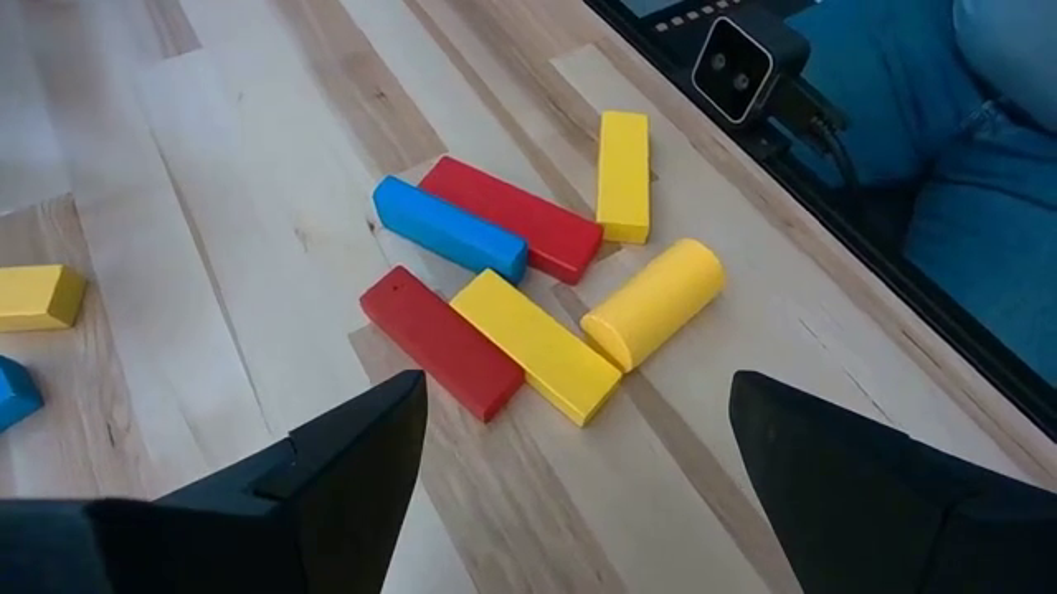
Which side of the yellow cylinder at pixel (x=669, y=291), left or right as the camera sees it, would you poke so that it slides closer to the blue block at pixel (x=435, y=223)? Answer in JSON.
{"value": "right"}
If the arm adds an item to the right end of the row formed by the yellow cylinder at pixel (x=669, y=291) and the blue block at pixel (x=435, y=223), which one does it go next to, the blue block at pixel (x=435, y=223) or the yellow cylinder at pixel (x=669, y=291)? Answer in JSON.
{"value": "the yellow cylinder"}
